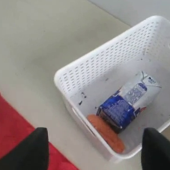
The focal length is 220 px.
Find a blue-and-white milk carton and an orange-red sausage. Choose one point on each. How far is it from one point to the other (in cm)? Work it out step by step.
Blue-and-white milk carton: pixel (126, 105), depth ≈ 31.8 cm
Orange-red sausage: pixel (105, 133), depth ≈ 32.0 cm
Gap in the image plane ≈ 5.1 cm
Depth gap = 32.0 - 31.8 = 0.2 cm
Distance = √(gap in the image plane² + depth gap²) = √(5.1² + 0.2²) = 5.1 cm
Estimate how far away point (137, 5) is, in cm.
41.4
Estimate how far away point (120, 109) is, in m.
0.313
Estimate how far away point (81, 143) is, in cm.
33.8
